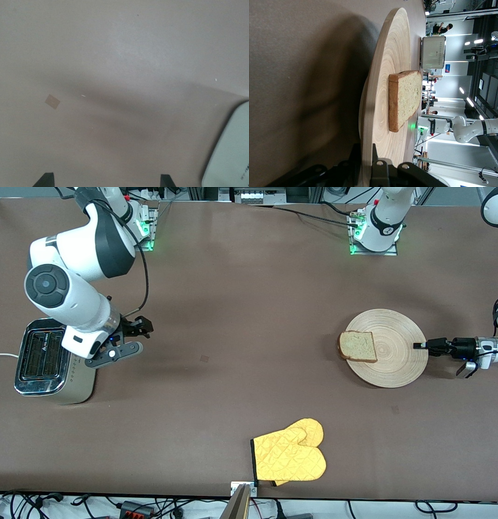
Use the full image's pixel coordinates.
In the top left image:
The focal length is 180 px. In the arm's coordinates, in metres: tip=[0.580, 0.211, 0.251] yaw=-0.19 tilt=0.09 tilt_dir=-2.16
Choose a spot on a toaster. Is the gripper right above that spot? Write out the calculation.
Toaster: pixel (240, 172)
Spot straight below the gripper: (119, 116)
Error right in the picture ≈ 0.217 m
Error up in the picture ≈ -0.078 m
Picture right, in the arm's axes = (cos(yaw), sin(yaw)) = (cos(-0.19), sin(-0.19)) = (0.982, -0.189)
Picture up, in the arm's axes = (-sin(yaw), cos(yaw)) = (0.189, 0.982)
Move = error right · picture right + error up · picture up = 0.217 · (0.982, -0.189) + (-0.078) · (0.189, 0.982) = (0.198, -0.118) m
Target = tip + move = (0.580, 0.211) + (0.198, -0.118) = (0.778, 0.093) m
Distance to move = √(0.198² + (-0.118)²) = 0.230 m
Lined up (within 0.02 m)? 0.230 ≥ 0.02, so no
